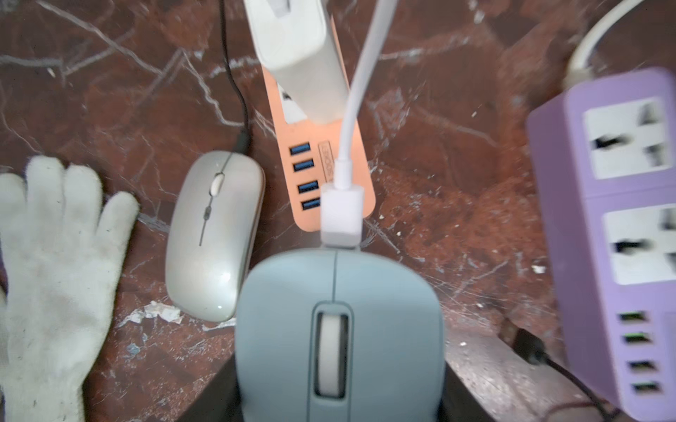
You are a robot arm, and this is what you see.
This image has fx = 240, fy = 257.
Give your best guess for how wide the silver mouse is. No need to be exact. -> 6 cm.
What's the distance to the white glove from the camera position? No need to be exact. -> 19 cm.
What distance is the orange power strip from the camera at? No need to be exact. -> 14 cm.
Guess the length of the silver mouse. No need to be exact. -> 11 cm.
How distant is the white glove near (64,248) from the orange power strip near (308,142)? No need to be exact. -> 21 cm.
